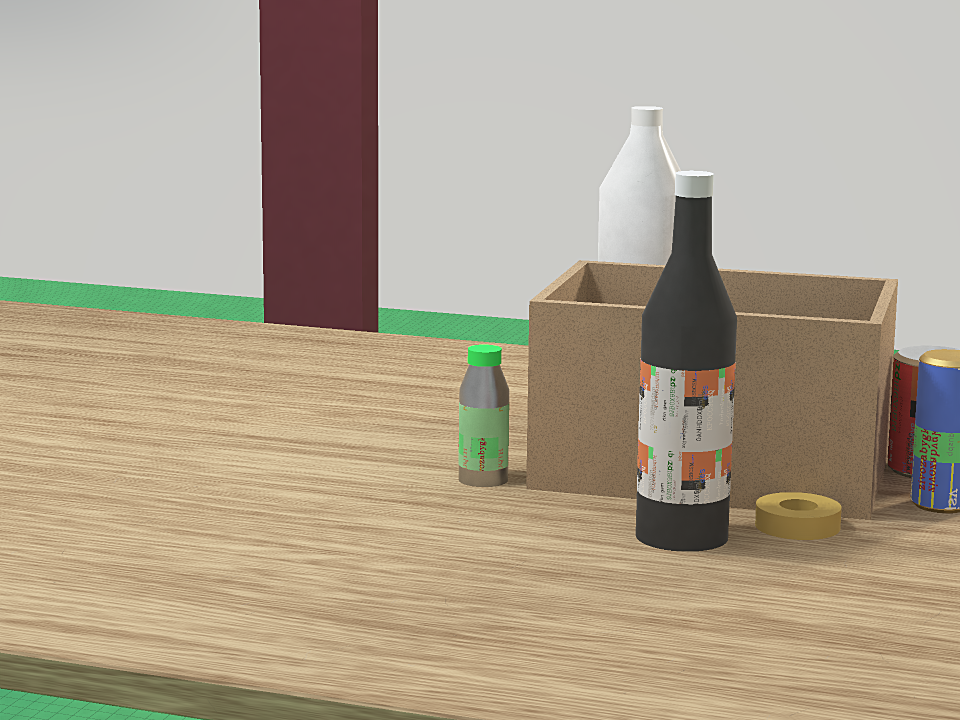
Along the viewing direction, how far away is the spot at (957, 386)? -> About 5.6 feet.
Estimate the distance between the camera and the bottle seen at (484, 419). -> About 5.9 feet.
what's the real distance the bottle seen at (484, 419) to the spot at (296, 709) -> About 1.6 feet.
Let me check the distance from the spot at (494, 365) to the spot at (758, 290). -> About 0.9 feet.
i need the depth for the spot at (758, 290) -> About 6.2 feet.
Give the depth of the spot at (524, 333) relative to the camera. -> About 21.3 feet.
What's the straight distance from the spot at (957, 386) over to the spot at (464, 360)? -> About 2.3 feet.
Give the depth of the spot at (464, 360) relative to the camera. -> About 7.4 feet.
